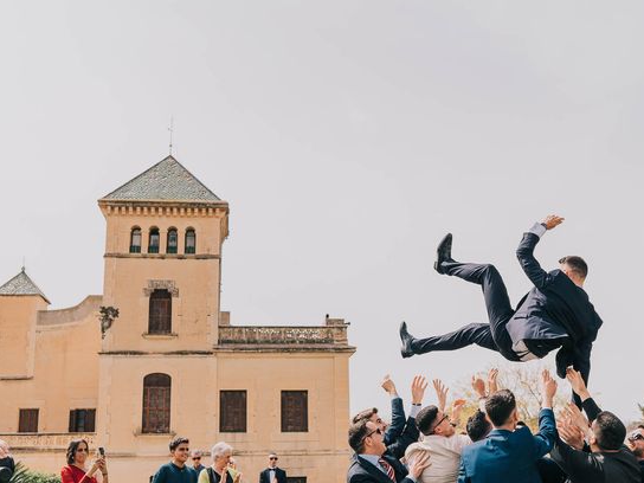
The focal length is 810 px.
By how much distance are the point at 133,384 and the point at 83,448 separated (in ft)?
87.9

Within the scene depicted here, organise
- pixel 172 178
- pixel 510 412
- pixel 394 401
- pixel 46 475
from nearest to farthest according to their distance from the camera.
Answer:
pixel 510 412 → pixel 394 401 → pixel 46 475 → pixel 172 178

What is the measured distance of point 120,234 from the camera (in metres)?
35.5

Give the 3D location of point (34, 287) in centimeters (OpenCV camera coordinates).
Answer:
(-1420, 226, 4018)

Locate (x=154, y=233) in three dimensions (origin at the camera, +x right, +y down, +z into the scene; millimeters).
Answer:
(-7391, -336, 35896)

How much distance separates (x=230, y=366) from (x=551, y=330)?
28800mm

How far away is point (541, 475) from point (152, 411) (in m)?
30.1

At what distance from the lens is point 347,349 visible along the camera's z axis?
34.6m

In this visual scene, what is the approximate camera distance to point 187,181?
3757 centimetres

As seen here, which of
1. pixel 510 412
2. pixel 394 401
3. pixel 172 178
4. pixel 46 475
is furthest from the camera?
pixel 172 178

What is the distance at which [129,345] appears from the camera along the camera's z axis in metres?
34.3

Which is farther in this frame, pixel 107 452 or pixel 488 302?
pixel 107 452

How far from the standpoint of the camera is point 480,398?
623 centimetres

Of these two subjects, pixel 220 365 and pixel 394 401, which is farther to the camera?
pixel 220 365

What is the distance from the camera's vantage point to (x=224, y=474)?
8.98 m

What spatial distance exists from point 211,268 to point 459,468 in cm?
3032

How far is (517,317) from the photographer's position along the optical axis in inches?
276

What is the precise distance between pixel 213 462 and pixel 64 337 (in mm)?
31943

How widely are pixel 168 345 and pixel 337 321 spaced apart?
7353 millimetres

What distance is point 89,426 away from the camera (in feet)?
121

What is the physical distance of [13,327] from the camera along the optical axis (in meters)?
38.9

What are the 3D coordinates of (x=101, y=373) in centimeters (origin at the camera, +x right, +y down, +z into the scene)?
(-920, 550, 3379)

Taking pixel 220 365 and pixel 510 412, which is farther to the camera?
pixel 220 365
